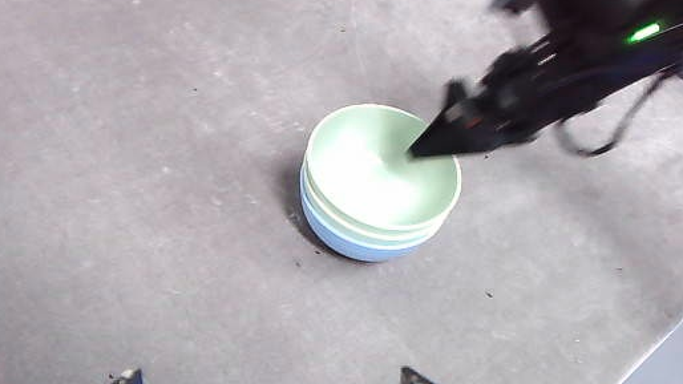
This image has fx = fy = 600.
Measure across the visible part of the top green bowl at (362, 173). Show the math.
Real size ~ 13.7 cm
Edges: (306, 156), (460, 182)
Size in pixels = sqrt((460 - 306)**2 + (182 - 156)**2) = 156 px
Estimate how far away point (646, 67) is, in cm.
38.1
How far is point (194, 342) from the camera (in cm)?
50.1
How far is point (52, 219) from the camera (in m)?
0.549
